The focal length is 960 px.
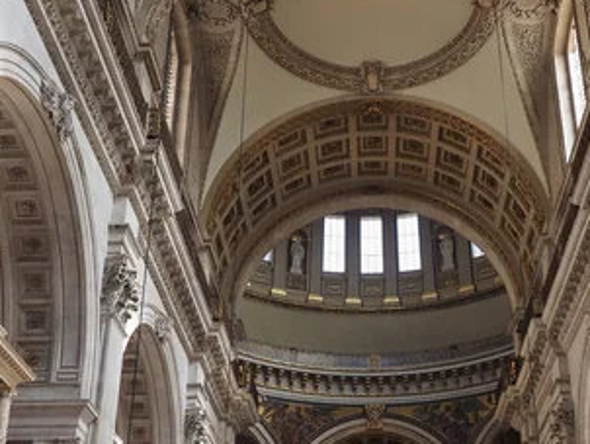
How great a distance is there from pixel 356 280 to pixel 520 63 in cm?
1804

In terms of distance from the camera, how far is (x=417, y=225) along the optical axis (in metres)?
39.1

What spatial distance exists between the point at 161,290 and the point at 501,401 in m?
12.5

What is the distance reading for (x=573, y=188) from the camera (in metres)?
17.8

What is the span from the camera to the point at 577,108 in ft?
64.6

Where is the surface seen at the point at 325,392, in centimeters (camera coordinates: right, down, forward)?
(117, 658, 3684)

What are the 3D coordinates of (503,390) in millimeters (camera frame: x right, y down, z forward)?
(6137, 4950, 27803)

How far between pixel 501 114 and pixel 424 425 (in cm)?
1736

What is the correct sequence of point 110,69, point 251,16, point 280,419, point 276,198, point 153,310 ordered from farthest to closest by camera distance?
point 280,419, point 276,198, point 251,16, point 153,310, point 110,69

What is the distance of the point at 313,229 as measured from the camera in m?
38.7

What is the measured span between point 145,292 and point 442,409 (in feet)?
74.1

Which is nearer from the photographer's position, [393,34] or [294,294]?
[393,34]

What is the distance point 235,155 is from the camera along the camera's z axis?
75.2ft

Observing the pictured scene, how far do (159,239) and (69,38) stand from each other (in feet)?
16.5

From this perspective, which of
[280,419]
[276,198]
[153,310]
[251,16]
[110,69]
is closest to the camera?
[110,69]

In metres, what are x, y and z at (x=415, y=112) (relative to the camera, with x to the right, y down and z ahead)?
(3.00, -2.72, 24.07)

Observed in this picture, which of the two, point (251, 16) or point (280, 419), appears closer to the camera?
point (251, 16)

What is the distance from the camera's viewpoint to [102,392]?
13.1m

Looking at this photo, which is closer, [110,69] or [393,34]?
[110,69]

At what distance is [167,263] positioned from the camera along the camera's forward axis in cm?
1755

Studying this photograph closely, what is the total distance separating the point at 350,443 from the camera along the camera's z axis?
37.8 metres

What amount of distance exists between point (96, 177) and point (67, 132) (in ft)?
5.50

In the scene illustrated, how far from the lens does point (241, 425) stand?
85.9 ft
